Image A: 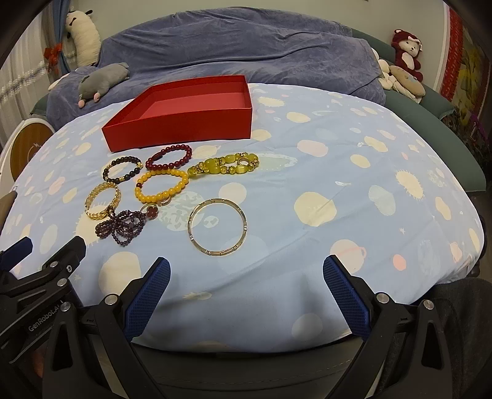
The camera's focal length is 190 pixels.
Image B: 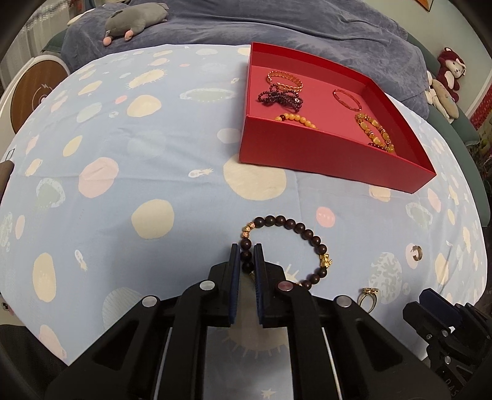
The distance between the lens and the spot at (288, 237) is 14 centimetres.
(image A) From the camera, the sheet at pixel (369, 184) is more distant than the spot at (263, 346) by 10 centimetres.
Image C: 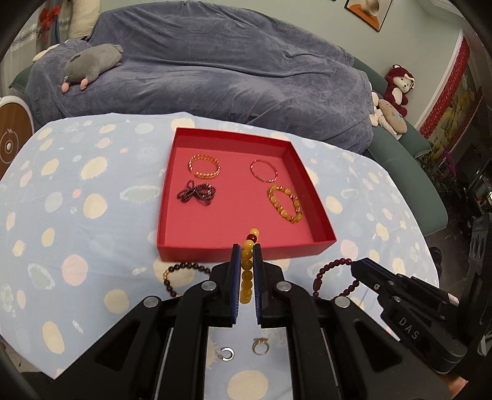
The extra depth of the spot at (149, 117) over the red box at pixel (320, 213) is 11 centimetres.
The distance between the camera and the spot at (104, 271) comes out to 18 centimetres.
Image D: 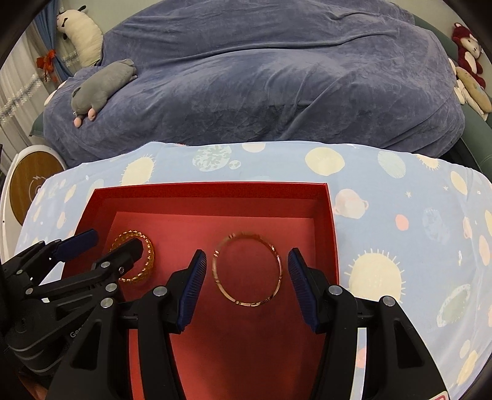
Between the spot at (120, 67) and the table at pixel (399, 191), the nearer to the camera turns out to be the table at pixel (399, 191).
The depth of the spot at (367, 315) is 6 centimetres.
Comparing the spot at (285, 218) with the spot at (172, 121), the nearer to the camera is the spot at (285, 218).
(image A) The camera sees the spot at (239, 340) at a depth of 11 centimetres.
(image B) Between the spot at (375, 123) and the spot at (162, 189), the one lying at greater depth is the spot at (375, 123).
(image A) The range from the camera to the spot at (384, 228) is 17 centimetres.
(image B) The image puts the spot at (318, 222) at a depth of 15 centimetres.
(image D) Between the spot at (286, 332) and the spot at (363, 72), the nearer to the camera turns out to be the spot at (286, 332).
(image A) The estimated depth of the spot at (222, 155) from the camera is 24 centimetres.
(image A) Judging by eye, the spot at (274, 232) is 17 centimetres from the camera.
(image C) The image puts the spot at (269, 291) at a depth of 8 centimetres.
